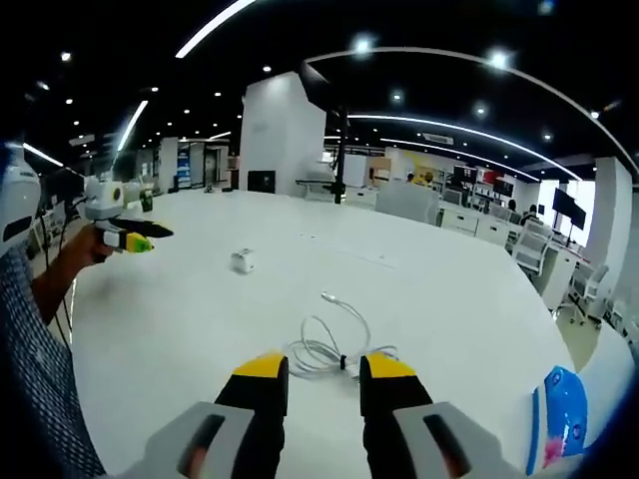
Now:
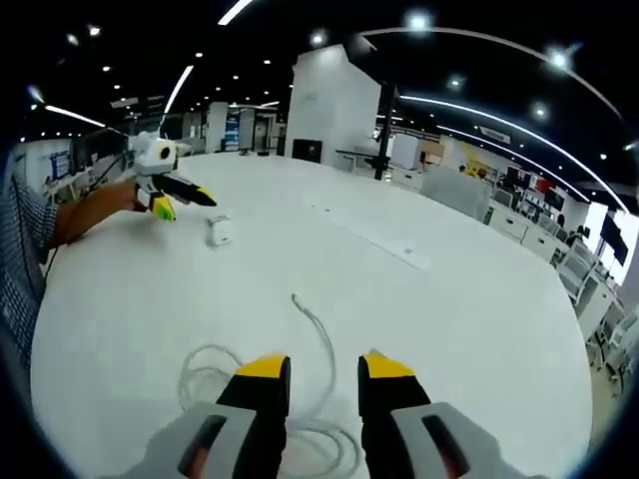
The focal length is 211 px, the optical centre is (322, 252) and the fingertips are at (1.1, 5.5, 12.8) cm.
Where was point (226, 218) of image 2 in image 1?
[249, 250]
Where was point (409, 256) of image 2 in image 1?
[385, 262]
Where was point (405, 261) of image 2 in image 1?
[384, 267]
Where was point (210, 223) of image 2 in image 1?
[238, 255]
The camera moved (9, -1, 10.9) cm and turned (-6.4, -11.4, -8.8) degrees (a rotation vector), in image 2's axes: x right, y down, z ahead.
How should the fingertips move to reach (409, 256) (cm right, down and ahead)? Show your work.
Match in image 1: (385, 262)
Lens distortion: too large to triangulate
Depth ≈ 33.0 cm
Right of the camera ≈ 14.6 cm
Down from the camera ≈ 0.8 cm
Offset = (right, down, depth) − fingertips = (14.6, 0.8, 33.0) − (1.1, 5.5, 12.8) = (13.5, -4.7, 20.2) cm
Between the fingers? no
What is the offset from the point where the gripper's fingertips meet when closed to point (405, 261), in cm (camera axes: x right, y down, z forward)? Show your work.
Match in image 1: (384, 267)
Lens distortion: too large to triangulate
Depth ≈ 31.4 cm
Right of the camera ≈ 13.2 cm
Down from the camera ≈ 1.5 cm
Offset = (right, down, depth) − fingertips = (13.2, 1.5, 31.4) − (1.1, 5.5, 12.8) = (12.1, -4.0, 18.6) cm
Between the fingers? no
